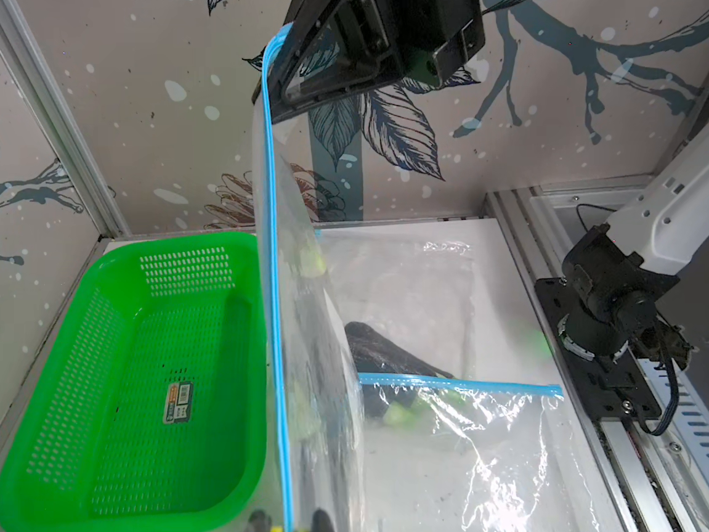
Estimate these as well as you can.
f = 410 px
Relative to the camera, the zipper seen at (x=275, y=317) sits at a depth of 0.12 m.
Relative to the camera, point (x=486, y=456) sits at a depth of 0.47 m.
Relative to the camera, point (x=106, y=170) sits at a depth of 0.72 m.
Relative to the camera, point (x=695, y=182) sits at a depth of 0.42 m.
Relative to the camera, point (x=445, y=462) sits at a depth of 0.46 m.
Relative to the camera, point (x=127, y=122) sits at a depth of 0.65 m.
